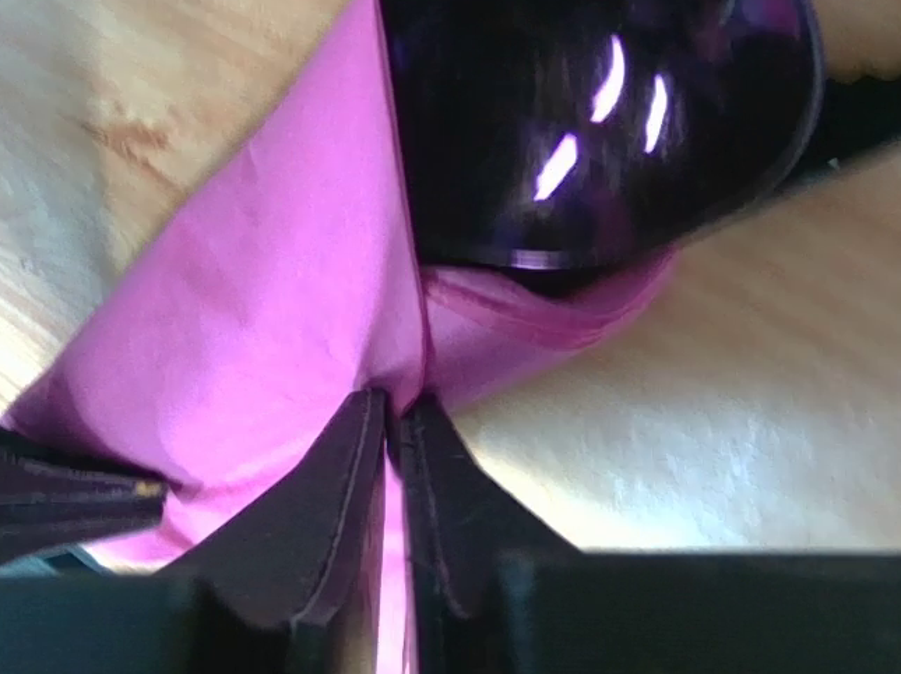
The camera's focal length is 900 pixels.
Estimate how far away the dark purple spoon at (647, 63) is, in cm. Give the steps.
True size: about 4.7 cm
Opposite edges: (396, 103), (819, 36)
Apparent size = sqrt((819 - 396)^2 + (103 - 36)^2) = 428 px
Distance = focal length * true size / apparent size = 900 * 4.7 / 428 = 9.9 cm
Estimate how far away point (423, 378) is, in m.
0.132
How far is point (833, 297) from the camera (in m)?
0.099
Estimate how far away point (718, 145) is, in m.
0.091
